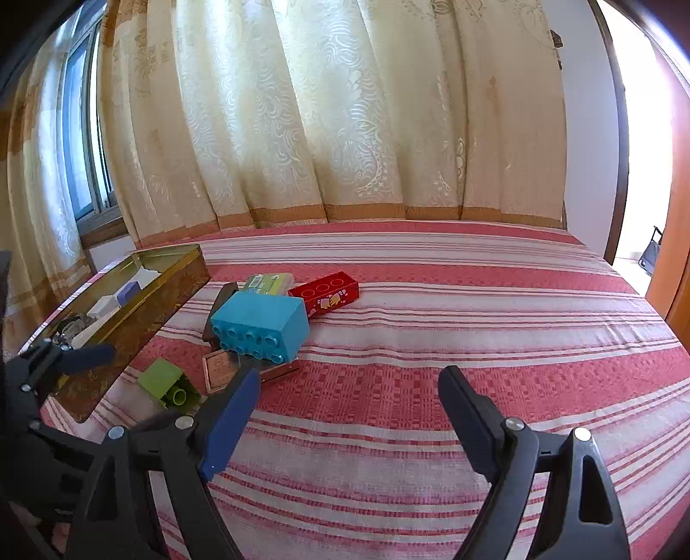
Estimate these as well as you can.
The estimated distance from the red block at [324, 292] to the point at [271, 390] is 11 cm.
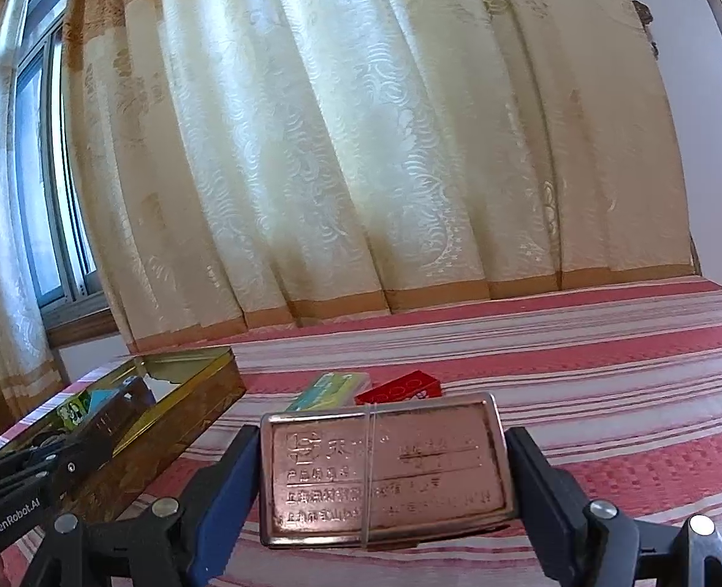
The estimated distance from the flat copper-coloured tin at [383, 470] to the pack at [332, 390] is 22 cm.
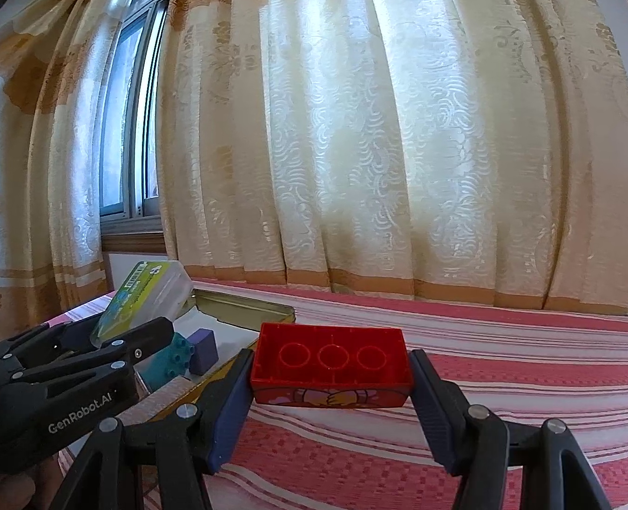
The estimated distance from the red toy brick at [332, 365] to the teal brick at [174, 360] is 19 cm.
